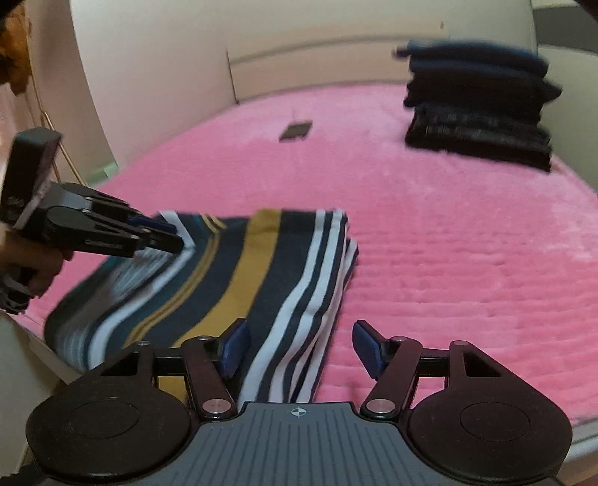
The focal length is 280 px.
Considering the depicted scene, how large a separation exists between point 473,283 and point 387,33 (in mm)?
1894

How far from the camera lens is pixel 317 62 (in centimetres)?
157.5

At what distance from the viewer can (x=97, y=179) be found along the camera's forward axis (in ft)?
3.486

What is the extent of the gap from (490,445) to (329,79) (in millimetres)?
2039

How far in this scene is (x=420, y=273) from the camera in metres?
0.276

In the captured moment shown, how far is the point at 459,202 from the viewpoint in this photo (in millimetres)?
359

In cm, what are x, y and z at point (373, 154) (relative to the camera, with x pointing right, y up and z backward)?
(16.5, 21.4, -53.8)

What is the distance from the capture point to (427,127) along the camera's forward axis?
506 mm

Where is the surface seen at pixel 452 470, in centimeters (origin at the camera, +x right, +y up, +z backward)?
(2.9, -3.9, -3.4)

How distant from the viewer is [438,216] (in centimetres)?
34.3

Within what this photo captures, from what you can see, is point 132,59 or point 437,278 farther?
point 132,59

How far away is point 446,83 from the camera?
0.433m

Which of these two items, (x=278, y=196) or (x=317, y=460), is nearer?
(x=317, y=460)

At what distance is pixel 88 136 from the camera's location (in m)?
0.979

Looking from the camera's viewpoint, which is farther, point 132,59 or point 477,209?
point 132,59

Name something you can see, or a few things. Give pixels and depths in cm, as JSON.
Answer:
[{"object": "beige headboard", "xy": [318, 64], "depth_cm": 157.6}, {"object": "pink bed cover", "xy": [449, 243], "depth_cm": 30.0}]

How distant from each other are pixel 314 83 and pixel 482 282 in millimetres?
1886
